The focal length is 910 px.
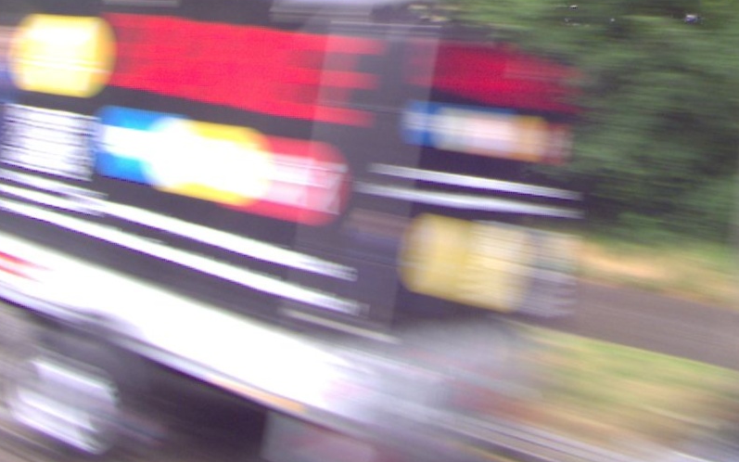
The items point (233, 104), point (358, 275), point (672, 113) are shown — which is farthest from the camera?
point (672, 113)

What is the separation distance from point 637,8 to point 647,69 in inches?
35.2

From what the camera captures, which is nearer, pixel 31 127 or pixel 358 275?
pixel 358 275

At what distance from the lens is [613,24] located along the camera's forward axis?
548 inches

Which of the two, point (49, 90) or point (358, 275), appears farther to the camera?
point (49, 90)

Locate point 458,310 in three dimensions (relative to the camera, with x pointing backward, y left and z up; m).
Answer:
(-4.12, -0.41, -0.34)

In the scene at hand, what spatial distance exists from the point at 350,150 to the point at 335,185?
5.8 inches

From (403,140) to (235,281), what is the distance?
0.95 m

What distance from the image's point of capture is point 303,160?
3.77m

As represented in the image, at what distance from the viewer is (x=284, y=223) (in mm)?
3803

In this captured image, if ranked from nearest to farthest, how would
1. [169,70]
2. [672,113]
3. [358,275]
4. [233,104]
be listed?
1. [358,275]
2. [233,104]
3. [169,70]
4. [672,113]

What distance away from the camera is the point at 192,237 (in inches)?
164

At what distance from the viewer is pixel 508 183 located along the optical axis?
4.28 metres

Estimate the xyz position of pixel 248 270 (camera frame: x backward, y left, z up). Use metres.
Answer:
(-3.94, 0.50, -0.16)

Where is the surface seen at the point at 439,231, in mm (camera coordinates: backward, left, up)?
(-3878, -300, -1)

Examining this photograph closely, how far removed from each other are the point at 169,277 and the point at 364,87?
1263mm

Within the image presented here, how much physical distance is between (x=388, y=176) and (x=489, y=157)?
0.70 meters

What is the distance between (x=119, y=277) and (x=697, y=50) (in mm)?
9418

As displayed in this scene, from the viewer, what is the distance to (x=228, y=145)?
4.05m

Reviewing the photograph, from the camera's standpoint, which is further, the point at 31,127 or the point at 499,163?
the point at 31,127

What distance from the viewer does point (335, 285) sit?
3.56m

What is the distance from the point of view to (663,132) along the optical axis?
39.2 ft

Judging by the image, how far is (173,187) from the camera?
13.7ft
